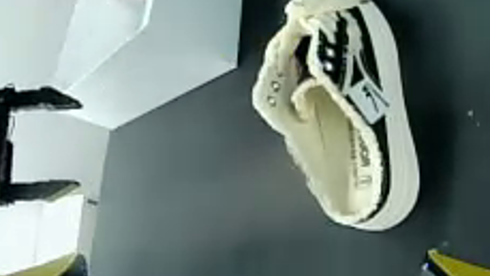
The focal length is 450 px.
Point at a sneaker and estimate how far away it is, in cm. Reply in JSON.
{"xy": [332, 71], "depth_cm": 34.7}
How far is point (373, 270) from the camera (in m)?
0.354
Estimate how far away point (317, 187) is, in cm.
36.7
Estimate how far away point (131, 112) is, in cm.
75.8
